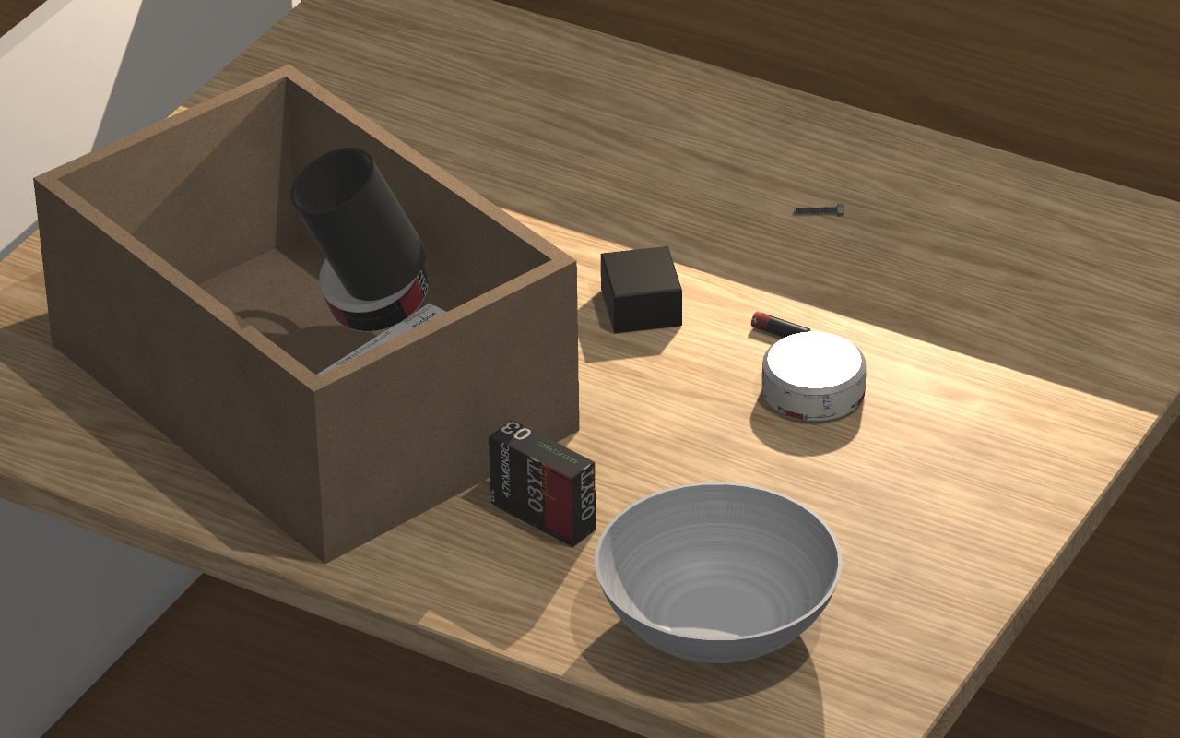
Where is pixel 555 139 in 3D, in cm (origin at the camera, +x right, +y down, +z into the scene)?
(-3.1, -20.6, 368.1)

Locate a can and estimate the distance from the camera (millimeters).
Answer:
[813, 376], 3337 millimeters

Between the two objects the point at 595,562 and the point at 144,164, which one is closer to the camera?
the point at 595,562

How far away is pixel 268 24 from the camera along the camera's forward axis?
13.061 ft

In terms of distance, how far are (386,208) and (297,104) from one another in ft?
0.802

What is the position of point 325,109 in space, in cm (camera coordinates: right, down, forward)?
(-22.1, -21.7, 342.6)

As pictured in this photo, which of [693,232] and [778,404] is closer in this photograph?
[778,404]

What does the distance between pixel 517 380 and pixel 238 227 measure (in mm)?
369

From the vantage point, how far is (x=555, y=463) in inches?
125.76

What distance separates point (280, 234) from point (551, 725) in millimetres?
691

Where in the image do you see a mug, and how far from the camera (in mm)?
[358, 223], 3238 mm

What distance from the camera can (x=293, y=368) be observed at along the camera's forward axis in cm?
313.0

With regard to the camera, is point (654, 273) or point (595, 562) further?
point (654, 273)

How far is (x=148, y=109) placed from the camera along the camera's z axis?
382.9 centimetres

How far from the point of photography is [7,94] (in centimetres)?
360.9

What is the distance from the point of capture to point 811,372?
3342 millimetres

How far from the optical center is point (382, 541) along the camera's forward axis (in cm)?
323.0

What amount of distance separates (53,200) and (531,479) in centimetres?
46.3

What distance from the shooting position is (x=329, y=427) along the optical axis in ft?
10.293
